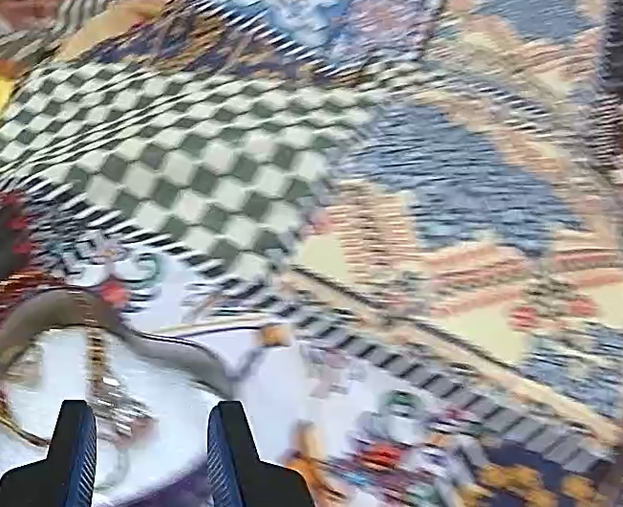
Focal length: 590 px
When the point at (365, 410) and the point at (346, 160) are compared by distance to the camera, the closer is the point at (365, 410).
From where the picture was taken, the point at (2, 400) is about seven inches away.
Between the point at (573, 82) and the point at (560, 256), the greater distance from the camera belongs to the point at (573, 82).
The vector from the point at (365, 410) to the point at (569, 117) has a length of fifteen inches.
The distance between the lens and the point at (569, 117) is twenty inches.
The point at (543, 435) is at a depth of nine inches.
